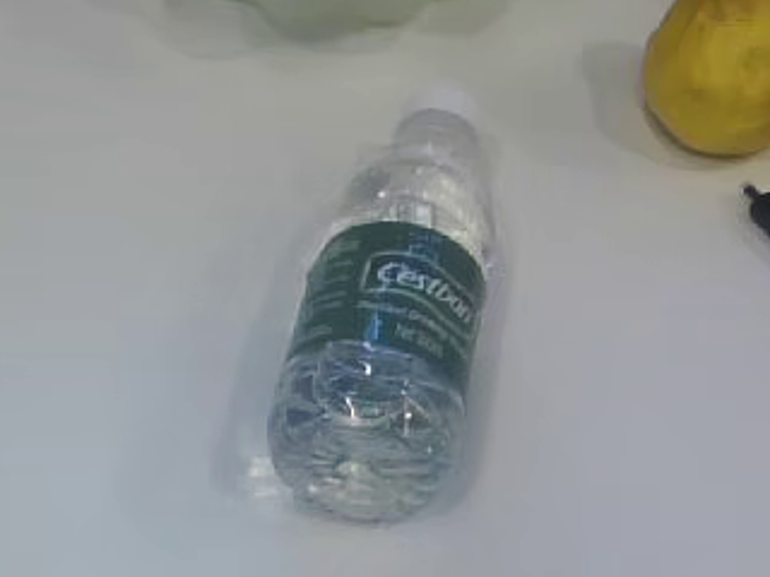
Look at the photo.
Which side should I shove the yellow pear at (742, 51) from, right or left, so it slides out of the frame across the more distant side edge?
right

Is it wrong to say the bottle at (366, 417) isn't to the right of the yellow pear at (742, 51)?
no

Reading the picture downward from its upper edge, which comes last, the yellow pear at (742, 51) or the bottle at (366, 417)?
the bottle

